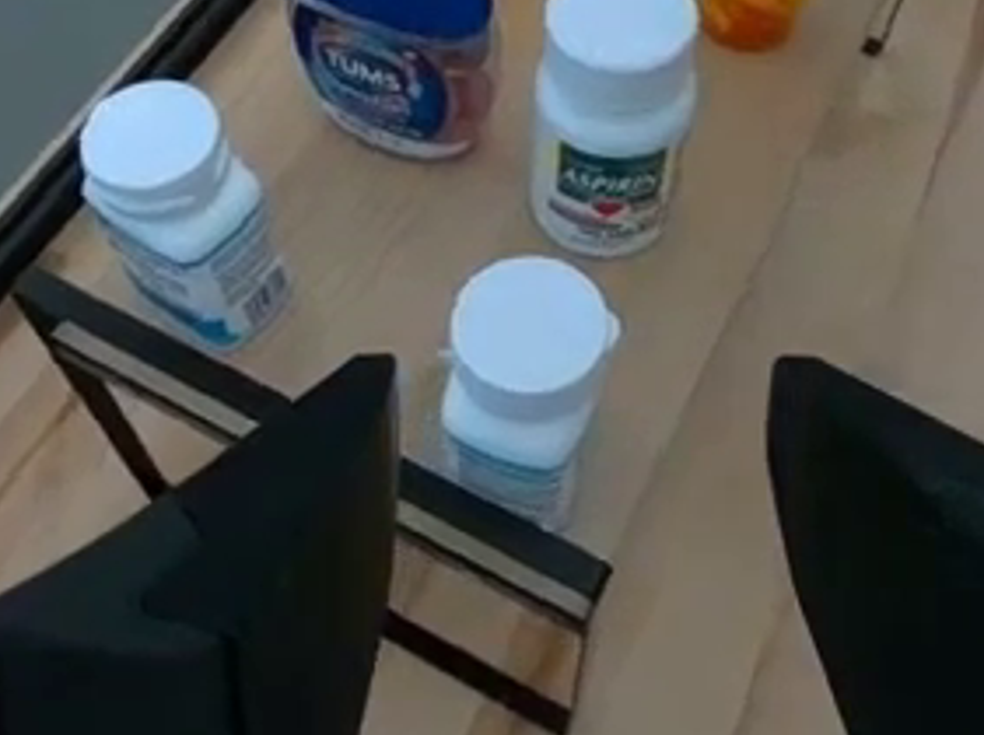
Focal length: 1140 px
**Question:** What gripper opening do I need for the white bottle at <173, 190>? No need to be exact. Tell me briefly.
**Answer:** Around 4 cm across.

